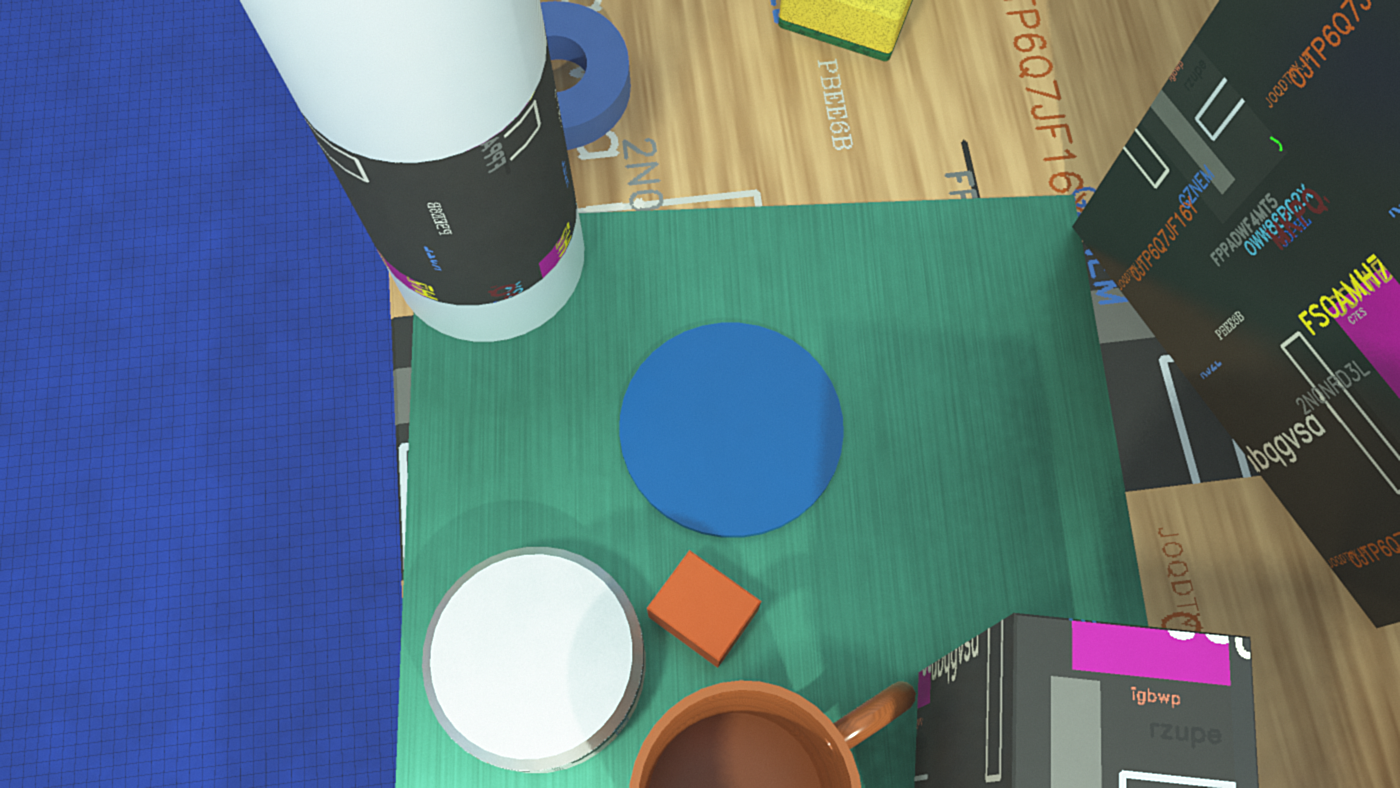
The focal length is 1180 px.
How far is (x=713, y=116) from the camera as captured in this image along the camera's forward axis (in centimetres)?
57.4

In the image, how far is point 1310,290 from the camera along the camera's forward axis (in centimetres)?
42.9

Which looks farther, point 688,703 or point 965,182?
point 965,182

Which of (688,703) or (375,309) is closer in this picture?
(688,703)

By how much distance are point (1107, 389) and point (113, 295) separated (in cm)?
132.4

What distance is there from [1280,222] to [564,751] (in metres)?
0.325

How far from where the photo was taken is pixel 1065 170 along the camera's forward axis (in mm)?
566

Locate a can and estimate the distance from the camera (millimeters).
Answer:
(534, 660), 451 millimeters

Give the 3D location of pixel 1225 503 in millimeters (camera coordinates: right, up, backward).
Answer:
(227, -47, -511)

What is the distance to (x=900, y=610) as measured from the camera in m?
0.493

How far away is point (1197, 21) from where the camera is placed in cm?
59.5

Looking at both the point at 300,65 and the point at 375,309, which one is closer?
the point at 300,65

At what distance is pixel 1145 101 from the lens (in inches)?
22.79

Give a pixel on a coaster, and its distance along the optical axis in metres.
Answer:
(731, 430), 0.515 metres

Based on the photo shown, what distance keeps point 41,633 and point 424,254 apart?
113.8cm

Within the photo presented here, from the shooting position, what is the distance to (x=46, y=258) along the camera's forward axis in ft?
4.898

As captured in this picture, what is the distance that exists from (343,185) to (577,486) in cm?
16.0

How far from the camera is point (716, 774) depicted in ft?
1.532

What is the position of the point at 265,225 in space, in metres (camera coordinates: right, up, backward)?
(-0.556, 0.215, -1.511)
